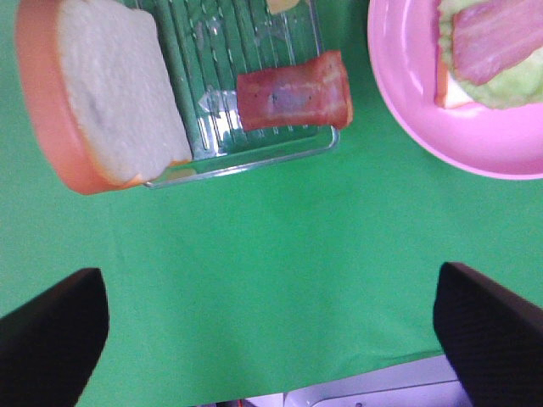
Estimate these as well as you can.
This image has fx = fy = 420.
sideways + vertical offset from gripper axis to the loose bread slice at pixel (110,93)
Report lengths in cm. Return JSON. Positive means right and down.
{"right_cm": -7.7, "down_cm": -4.1}
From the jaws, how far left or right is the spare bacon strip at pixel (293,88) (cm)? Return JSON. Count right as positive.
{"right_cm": 1.9}
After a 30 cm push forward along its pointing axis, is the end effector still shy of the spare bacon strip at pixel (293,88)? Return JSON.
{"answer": false}
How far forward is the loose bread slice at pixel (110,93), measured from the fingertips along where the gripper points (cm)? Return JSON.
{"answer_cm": 10.9}
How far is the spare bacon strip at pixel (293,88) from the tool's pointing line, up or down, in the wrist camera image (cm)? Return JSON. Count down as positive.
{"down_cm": -3.1}
